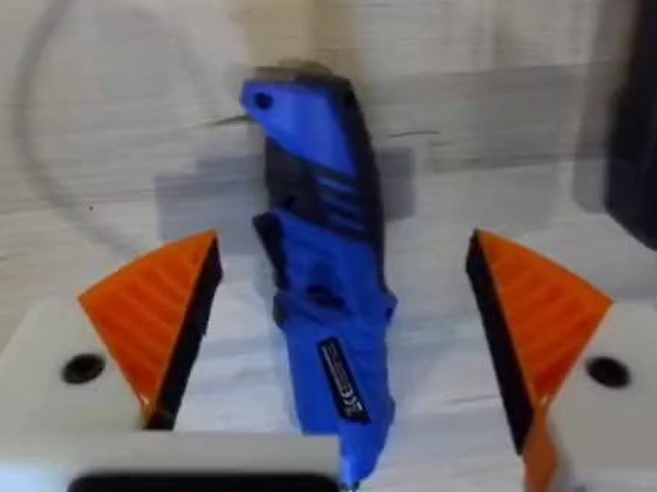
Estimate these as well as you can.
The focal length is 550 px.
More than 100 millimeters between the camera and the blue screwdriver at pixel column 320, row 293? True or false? True
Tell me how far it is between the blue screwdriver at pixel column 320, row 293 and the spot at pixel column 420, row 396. 117 millimeters
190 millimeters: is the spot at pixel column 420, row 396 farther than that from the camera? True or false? True
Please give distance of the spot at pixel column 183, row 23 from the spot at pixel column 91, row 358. 139 millimeters
